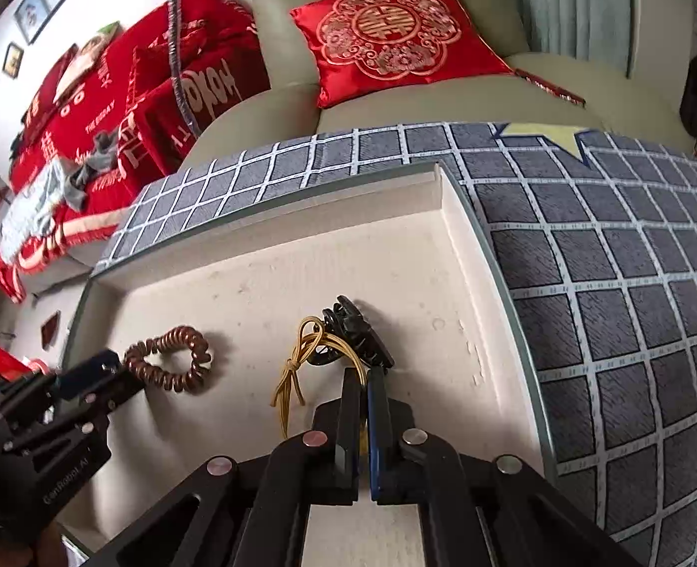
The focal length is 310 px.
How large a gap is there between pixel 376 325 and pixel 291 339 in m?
0.043

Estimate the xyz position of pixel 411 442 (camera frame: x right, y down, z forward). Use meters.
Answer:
(0.017, 0.042, 0.073)

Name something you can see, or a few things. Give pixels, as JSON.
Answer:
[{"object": "yellow cord", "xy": [308, 354]}, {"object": "grey checked cloth", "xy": [642, 309]}]

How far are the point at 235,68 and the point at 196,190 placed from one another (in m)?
0.892

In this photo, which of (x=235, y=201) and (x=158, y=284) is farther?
(x=235, y=201)

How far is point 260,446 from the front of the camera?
0.122m

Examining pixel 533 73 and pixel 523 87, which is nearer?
pixel 523 87

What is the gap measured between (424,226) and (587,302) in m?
0.101

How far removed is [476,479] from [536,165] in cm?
21.0

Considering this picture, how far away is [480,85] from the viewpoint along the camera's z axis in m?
0.438

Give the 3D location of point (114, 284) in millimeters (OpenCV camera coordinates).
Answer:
(-201, -2, 208)

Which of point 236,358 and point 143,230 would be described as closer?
point 236,358

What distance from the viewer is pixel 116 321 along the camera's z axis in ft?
0.667

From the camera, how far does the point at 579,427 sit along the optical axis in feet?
0.306

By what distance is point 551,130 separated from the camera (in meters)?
0.201

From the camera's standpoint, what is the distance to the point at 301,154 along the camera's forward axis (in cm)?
25.4

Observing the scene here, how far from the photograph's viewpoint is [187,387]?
140 millimetres

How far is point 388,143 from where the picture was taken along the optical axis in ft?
0.761
